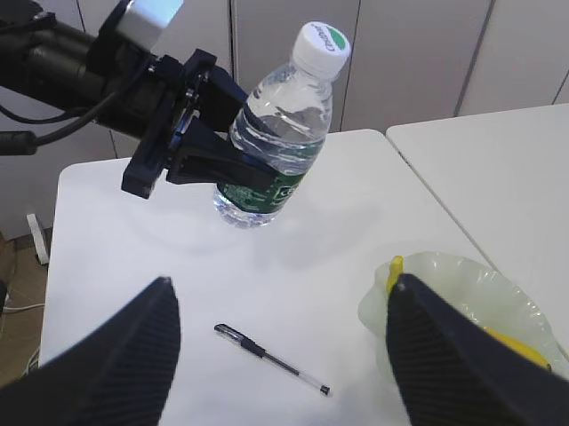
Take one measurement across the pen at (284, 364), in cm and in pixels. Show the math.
True size ≈ 15.5 cm
Edge pixels: (216, 325), (330, 391)
Size in pixels = √((330 - 216)² + (391 - 325)²) = 132 px
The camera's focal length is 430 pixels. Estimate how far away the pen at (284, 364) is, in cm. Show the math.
Depth = focal length · true size / size in pixels = 430 · 15.5 / 132 = 50.5 cm
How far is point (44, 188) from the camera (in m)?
1.47
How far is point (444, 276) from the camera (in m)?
0.58
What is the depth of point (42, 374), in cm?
7.3
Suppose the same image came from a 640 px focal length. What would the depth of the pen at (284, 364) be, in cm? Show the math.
Depth = focal length · true size / size in pixels = 640 · 15.5 / 132 = 75.2 cm
